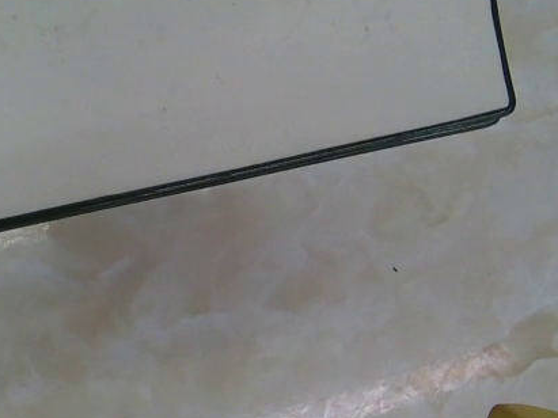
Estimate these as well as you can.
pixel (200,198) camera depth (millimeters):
213
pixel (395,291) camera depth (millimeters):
240
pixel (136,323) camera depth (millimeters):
214
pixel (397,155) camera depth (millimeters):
230
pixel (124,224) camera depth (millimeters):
207
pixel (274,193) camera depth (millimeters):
220
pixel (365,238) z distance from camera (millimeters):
233
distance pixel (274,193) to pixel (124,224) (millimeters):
62
